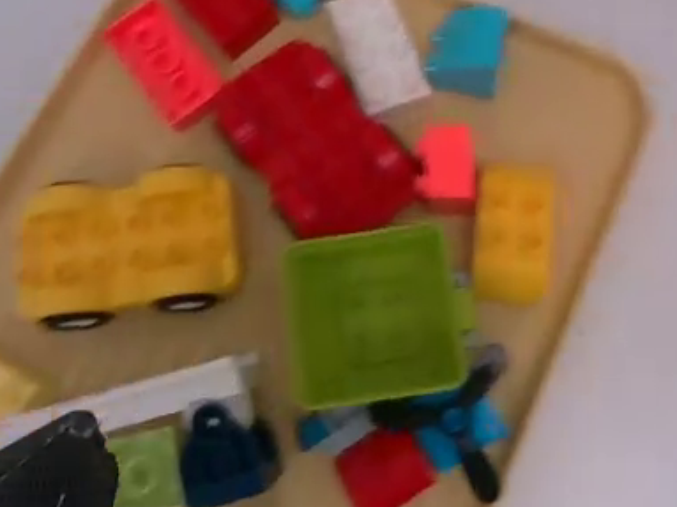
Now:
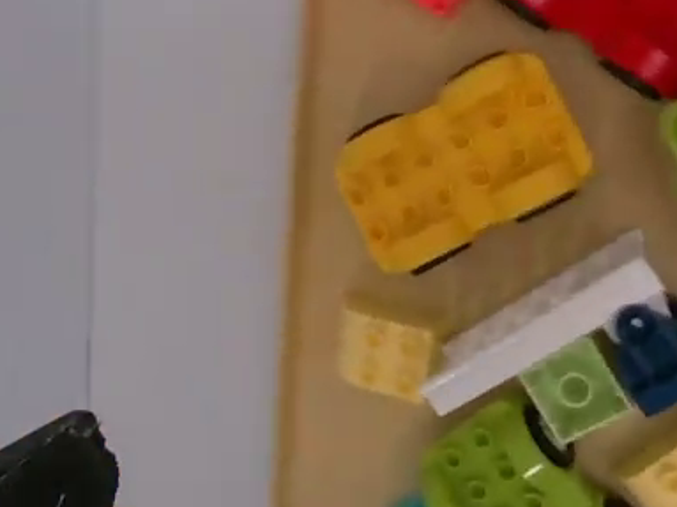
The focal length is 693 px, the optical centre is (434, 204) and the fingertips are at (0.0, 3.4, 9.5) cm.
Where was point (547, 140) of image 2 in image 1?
[205, 245]
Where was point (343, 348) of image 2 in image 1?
out of view
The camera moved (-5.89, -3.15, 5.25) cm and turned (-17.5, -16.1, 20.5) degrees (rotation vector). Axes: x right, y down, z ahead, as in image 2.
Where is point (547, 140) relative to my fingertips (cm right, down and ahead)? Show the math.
In image 1: (205, 245)
Lens distortion: small
Corrected for the turn = (205, 245) rotated by (17.5, 16.1, -20.5) degrees = (393, 78)
Shift in x = 393 − 547 = -154 px
Pixels from centre = 393 − 434 = -41 px
Depth = (focal length × move right − pixels from centre × move ahead) ÷ shift = (693 × (-5.89) − (-41) × 5.25) ÷ (-154) = (-4081.77 − (-215.25)) ÷ (-154) = -3866.52 ÷ (-154) = 25.1 cm
Right of the camera = (x − centre x) × depth ÷ focal length = (547 − 434) × 25.1 ÷ 693 = 4.1 cm
Down from the camera = (y − centre y) × depth ÷ focal length = (140 − 204) × 25.1 ÷ 693 = -2.3 cm
From the fingertips = (right, down, depth) − fingertips = (4.1, -2.3, 25.1) − (0.0, 3.4, 9.5) = (4.1, -5.7, 15.6) cm
Is that point where the fingertips would close? no
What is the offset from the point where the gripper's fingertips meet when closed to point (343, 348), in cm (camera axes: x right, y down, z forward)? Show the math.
In image 1: out of view, so can't triangulate
Estimated depth ≈ 29.6 cm
Right of the camera = (x − centre x) × depth ÷ focal length = (343 − 434) × 29.6 ÷ 693 = -3.9 cm
Down from the camera = (y − centre y) × depth ÷ focal length = (348 − 204) × 29.6 ÷ 693 = 6.2 cm
From the fingertips = (right, down, depth) − fingertips = (-3.9, 6.2, 29.6) − (0.0, 3.4, 9.5) = (-3.9, 2.8, 20.1) cm
Is that point where the fingertips would close? no
